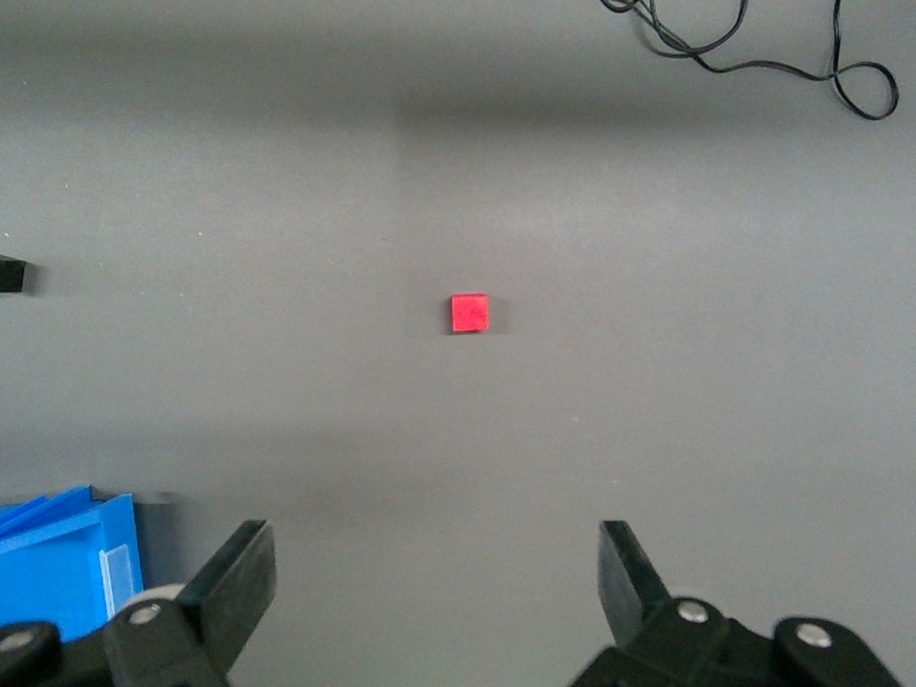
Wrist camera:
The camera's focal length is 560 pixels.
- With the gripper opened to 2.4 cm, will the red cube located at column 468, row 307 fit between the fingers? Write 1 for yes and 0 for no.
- 0
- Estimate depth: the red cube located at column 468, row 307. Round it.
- The red cube located at column 468, row 307 sits about 57 cm away.
